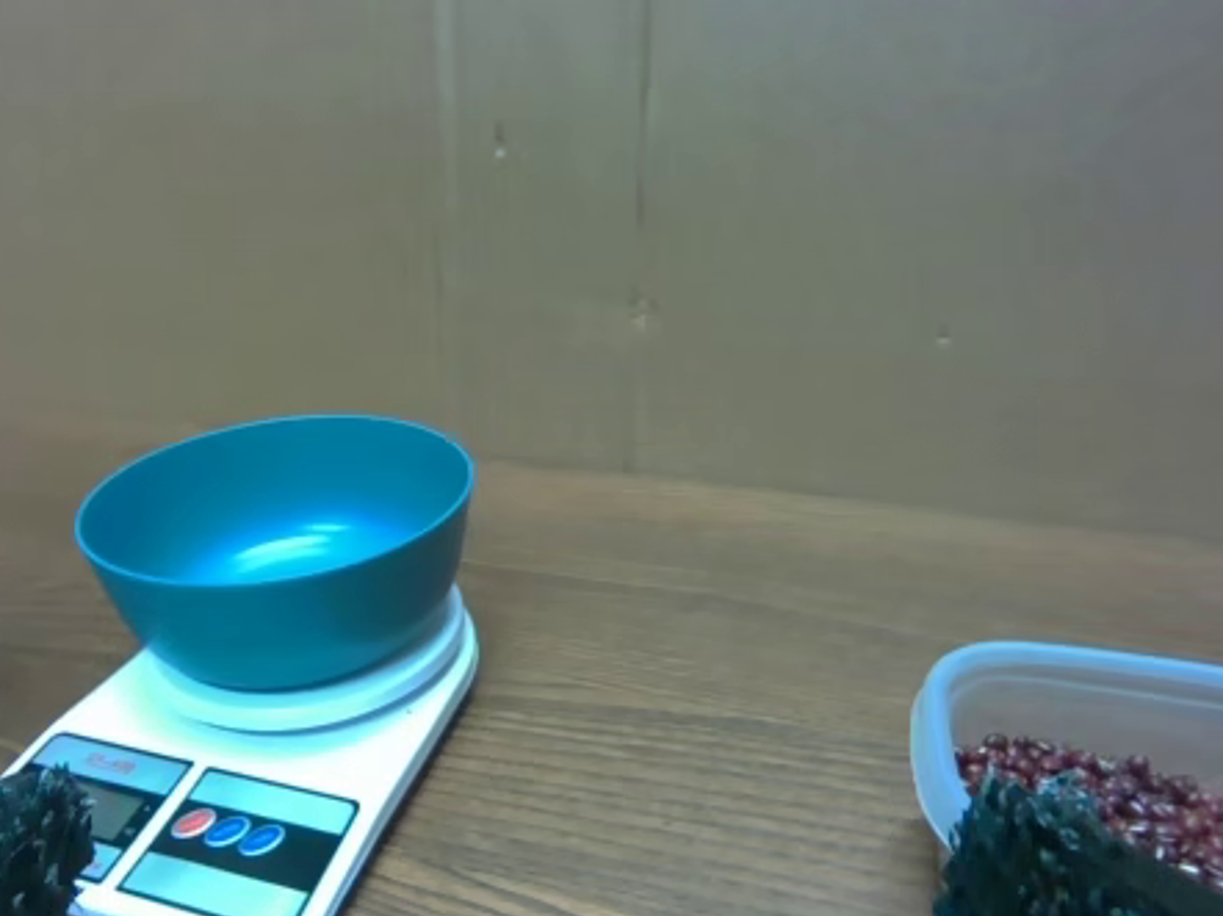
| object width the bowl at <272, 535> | 14 cm |
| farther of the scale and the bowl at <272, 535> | The bowl |
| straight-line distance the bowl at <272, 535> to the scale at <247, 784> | 15 cm |
